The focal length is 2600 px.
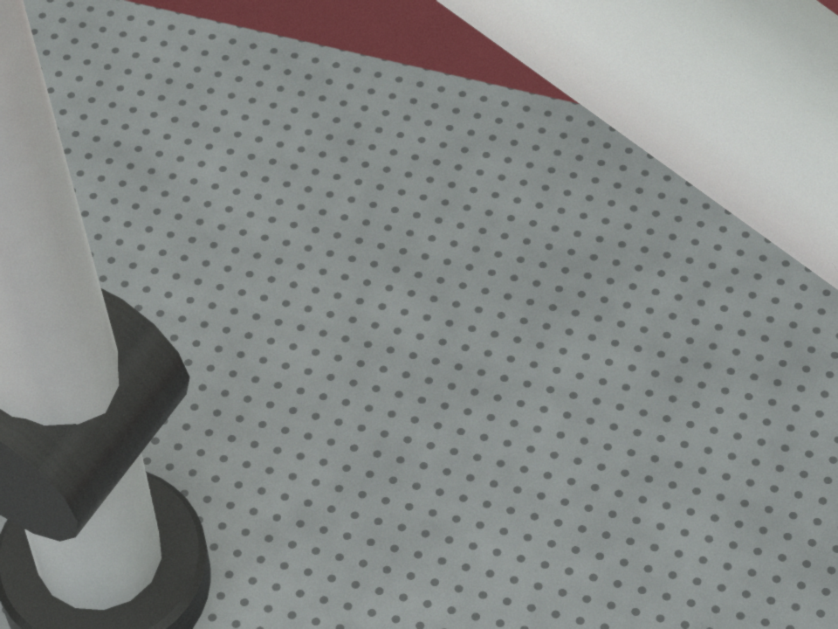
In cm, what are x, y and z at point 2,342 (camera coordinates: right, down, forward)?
(-19.2, 1.3, 119.9)

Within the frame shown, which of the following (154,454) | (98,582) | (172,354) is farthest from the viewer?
(154,454)

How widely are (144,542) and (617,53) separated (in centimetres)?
67.6

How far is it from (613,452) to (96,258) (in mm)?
341

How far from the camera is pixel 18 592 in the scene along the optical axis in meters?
1.42

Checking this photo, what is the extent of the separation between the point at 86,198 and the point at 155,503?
0.810 feet

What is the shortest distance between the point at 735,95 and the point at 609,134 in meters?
0.86

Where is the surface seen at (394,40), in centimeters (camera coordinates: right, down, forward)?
(-2.6, -30.2, 286.8)

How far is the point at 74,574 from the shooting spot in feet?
4.54

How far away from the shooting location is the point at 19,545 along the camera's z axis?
1439 millimetres

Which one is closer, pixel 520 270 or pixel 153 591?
pixel 153 591

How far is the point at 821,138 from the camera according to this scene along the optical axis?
775 millimetres

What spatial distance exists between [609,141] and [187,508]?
1.229 ft

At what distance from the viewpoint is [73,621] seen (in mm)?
1413

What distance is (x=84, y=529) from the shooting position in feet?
4.40

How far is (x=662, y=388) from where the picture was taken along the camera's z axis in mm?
1528

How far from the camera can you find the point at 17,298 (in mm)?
1170

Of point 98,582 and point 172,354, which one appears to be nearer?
point 172,354

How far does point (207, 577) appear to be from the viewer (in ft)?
4.74

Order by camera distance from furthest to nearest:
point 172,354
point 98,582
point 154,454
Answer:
point 154,454 → point 98,582 → point 172,354

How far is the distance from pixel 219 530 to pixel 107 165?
27.3 cm

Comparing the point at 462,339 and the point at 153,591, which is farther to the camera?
the point at 462,339

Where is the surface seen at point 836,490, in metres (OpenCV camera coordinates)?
(0.239, 0.101, 1.487)
